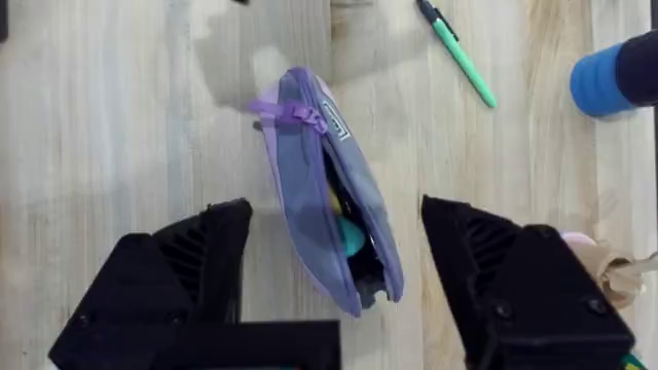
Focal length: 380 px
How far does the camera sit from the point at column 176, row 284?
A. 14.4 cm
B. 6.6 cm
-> A
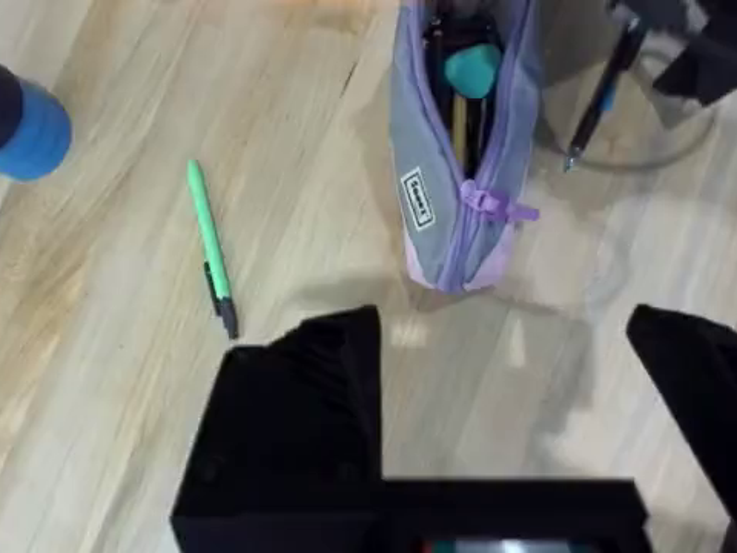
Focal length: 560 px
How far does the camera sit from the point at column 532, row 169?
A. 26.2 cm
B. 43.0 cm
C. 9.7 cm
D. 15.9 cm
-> B
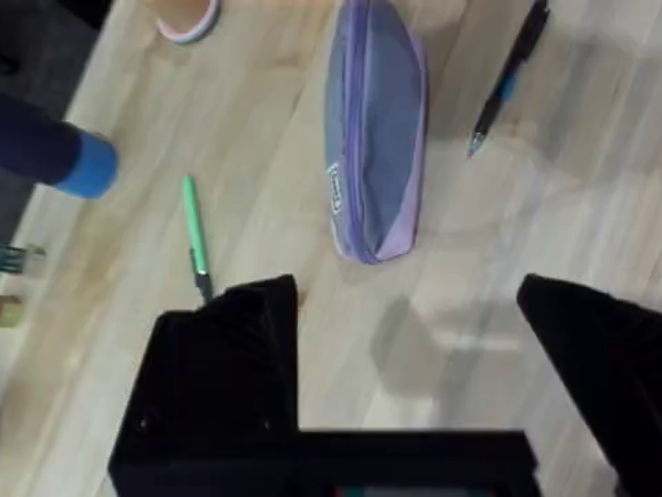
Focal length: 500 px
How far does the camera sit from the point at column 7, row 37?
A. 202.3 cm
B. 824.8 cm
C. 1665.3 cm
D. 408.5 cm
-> A
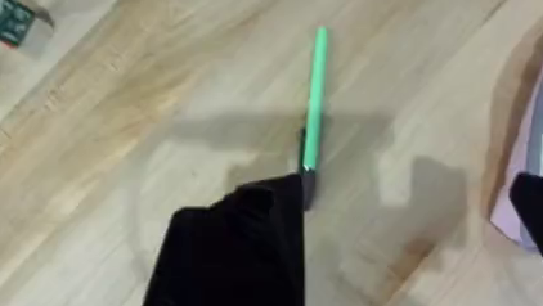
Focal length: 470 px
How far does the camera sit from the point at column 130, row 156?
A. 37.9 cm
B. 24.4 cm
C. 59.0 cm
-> A
